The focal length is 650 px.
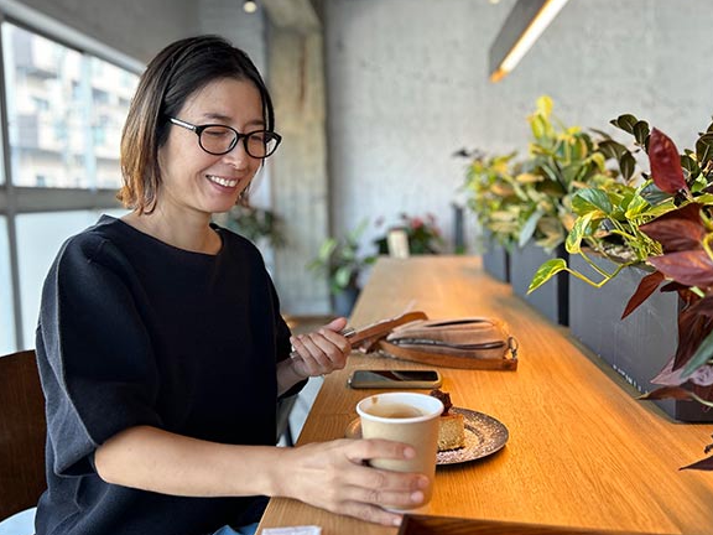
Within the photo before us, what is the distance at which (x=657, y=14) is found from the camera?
21.3 feet

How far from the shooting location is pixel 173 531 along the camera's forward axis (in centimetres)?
104

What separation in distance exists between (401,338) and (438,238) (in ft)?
16.9

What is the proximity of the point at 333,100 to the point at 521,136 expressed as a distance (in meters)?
2.04

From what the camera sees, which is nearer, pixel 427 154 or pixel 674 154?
pixel 674 154

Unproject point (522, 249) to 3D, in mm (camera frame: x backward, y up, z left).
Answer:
(-2114, 60, -551)

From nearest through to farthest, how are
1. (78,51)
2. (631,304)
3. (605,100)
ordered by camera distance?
1. (631,304)
2. (78,51)
3. (605,100)

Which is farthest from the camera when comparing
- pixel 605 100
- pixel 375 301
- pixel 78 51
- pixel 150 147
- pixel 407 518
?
pixel 605 100

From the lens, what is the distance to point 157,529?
103cm

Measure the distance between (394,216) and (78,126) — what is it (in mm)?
3295

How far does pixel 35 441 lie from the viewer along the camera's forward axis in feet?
4.18

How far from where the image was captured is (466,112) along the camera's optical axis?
6.76 meters

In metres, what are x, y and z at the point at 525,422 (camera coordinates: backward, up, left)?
(-1.07, -0.26, -0.28)

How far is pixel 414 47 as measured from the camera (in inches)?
267

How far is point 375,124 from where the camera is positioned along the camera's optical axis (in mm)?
6874

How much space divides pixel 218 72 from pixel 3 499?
0.86 metres

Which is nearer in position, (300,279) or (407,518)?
(407,518)

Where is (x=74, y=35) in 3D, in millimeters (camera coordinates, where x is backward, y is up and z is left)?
(-4389, 1565, 1895)

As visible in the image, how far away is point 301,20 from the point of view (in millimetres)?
6307

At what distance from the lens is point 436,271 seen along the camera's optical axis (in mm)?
2944

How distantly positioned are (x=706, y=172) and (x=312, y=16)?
5.82 meters

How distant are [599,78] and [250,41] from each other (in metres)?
3.67

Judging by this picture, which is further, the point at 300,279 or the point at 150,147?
the point at 300,279
